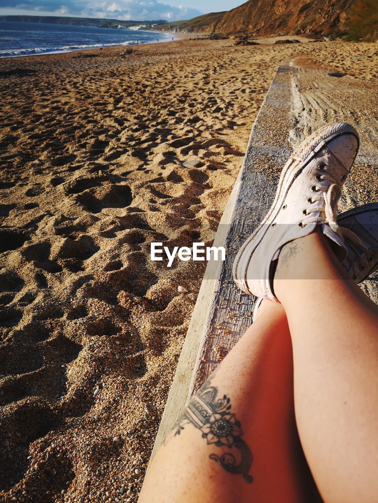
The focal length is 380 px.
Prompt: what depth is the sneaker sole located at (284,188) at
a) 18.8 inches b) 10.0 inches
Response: a)

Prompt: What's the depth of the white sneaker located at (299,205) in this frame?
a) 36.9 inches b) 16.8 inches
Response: b)

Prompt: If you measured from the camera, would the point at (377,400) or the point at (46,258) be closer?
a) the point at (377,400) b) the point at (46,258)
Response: a)

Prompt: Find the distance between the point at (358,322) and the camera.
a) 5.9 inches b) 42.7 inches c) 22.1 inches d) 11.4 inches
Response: d)

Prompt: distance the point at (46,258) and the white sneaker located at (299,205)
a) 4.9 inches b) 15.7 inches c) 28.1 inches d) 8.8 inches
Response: b)

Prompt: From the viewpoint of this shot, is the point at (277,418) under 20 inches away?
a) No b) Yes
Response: b)

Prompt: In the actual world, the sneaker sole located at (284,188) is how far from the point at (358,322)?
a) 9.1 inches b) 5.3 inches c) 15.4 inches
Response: a)

